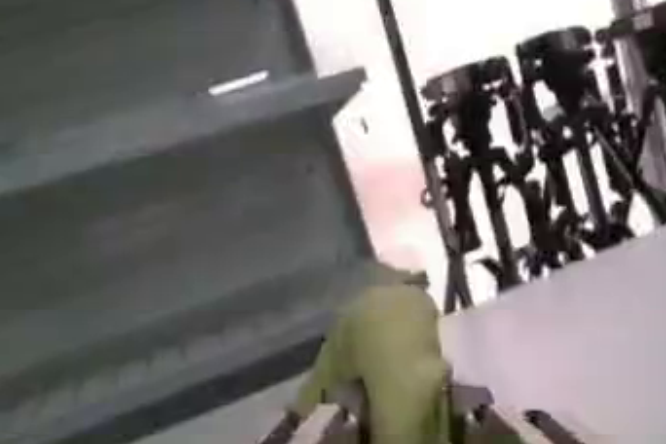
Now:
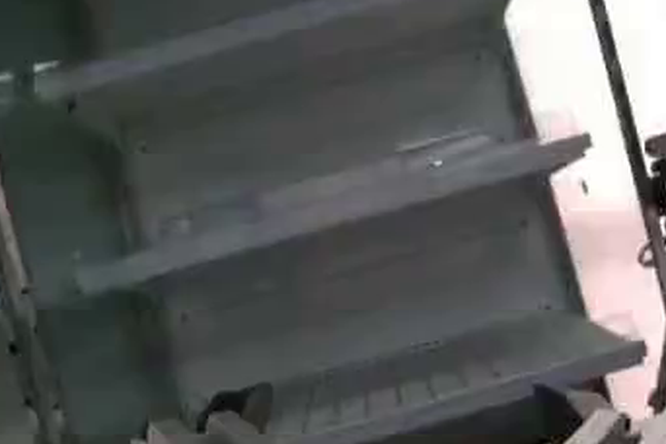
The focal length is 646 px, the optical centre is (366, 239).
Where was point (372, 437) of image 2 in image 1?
[155, 397]
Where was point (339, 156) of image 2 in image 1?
[105, 100]
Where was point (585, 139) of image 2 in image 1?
[360, 73]
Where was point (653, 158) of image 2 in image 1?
[429, 103]
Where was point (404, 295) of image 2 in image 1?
[187, 248]
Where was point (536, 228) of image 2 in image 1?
[322, 171]
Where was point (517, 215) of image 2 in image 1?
[302, 158]
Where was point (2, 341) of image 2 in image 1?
out of view
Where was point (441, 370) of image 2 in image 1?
[229, 322]
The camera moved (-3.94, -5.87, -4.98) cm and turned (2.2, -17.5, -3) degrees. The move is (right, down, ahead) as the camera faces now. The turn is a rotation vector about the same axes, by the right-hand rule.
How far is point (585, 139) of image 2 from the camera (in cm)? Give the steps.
Same point in image 1: (360, 73)
Lens distortion: small
With the camera's turn undone = (360, 73) rotated by (-2.2, 17.5, 3) degrees = (571, 97)
Shift in y = 97 - 139 = -42 px
Pixels from centre = 97 - 239 = -142 px
Depth = (focal length * move down - pixels from centre * move ahead) / shift = (646 * (-5.87) - (-142) * (-4.98)) / (-42) = (-3792.02 - 707.16) / (-42) = -4499.18 / (-42) = 107.1 cm
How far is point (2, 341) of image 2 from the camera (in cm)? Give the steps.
Same point in image 1: out of view, so can't triangulate
Estimated depth ≈ 143.2 cm
